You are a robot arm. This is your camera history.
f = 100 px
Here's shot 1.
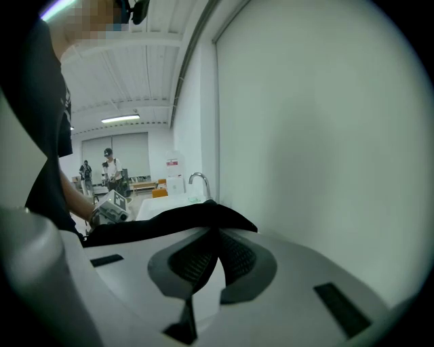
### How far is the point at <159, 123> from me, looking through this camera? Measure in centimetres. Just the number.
363.3

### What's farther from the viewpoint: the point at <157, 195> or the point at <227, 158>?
point at <157, 195>

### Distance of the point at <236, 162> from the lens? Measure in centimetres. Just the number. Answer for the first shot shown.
65.9

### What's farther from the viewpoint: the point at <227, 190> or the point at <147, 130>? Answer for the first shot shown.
point at <147, 130>

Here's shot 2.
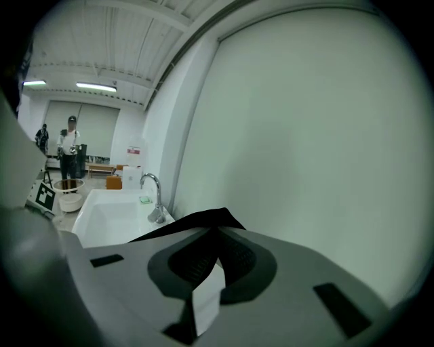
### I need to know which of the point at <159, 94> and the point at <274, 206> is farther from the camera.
point at <159, 94>

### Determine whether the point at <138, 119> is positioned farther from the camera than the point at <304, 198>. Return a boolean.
true

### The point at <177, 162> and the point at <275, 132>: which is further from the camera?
point at <177, 162>

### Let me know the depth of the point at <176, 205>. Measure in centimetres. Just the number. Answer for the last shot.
76.0

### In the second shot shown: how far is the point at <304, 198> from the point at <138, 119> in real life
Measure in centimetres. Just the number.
457.0

